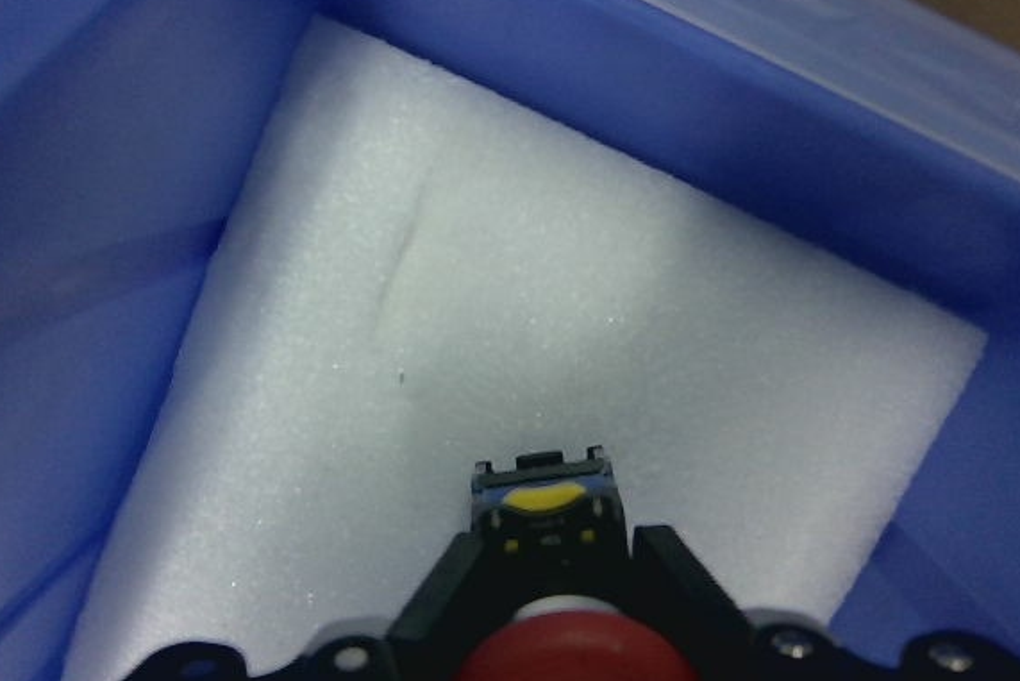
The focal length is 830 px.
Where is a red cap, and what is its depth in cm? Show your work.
Location: (561, 664)
Edges: (474, 654), (677, 654)
Size in pixels = 677 − 474 = 203 px
Real size ≈ 2.8 cm
Depth = focal length × real size ÷ size in pixels = 830 × 2.8 ÷ 203 = 11.4 cm
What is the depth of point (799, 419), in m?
0.194
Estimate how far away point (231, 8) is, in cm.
14.3
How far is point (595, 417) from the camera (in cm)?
19.4
